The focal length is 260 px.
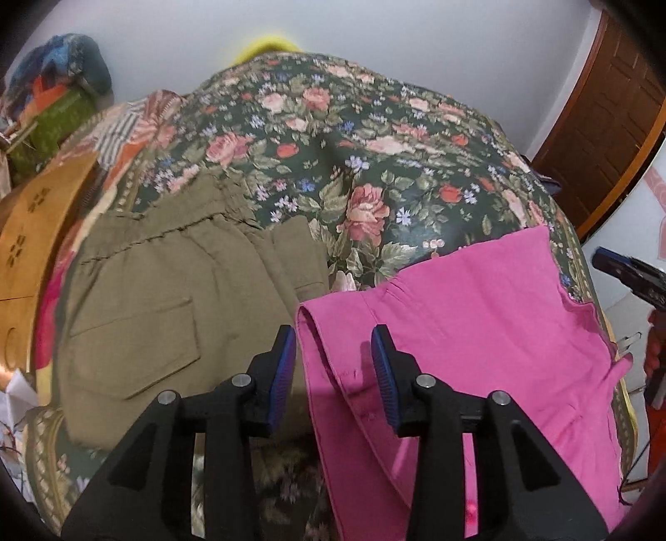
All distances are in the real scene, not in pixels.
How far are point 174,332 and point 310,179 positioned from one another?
20.3cm

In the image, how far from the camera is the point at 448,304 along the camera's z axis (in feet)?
0.556

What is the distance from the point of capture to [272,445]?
12.7 centimetres

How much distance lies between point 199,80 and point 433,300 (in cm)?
141.2

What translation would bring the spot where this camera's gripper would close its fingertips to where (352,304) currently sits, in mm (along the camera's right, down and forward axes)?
(11, -14, 17)

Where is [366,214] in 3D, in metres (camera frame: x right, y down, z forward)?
(0.025, -0.042, 0.195)

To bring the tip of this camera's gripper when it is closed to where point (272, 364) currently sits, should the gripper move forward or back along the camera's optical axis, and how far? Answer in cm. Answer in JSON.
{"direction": "back", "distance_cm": 4.4}

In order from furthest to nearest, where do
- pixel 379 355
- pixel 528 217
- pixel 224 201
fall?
pixel 528 217 → pixel 224 201 → pixel 379 355

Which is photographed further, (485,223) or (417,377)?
(485,223)

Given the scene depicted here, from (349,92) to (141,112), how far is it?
61.2 cm

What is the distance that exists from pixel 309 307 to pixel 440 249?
127 mm

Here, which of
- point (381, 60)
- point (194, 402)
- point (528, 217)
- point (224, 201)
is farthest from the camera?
point (381, 60)

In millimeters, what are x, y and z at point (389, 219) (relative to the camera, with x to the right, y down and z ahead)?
(45, -39, 201)

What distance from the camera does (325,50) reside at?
922 mm

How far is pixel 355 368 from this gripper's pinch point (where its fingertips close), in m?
0.024

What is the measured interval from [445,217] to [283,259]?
14.3 cm

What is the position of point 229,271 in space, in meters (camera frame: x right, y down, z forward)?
(-0.071, 0.002, 0.162)

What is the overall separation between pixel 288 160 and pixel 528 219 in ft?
1.007

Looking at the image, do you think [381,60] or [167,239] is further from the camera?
[381,60]

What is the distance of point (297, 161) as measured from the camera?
0.950 feet

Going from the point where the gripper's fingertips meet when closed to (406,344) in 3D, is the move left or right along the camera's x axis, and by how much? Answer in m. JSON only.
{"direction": "right", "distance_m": 0.044}

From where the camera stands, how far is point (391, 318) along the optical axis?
15.4cm

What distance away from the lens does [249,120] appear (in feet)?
1.026

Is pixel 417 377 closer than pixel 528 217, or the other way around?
pixel 417 377

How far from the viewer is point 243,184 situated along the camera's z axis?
26.7cm

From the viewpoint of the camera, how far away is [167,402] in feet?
0.194

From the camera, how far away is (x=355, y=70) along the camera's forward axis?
1.360 ft
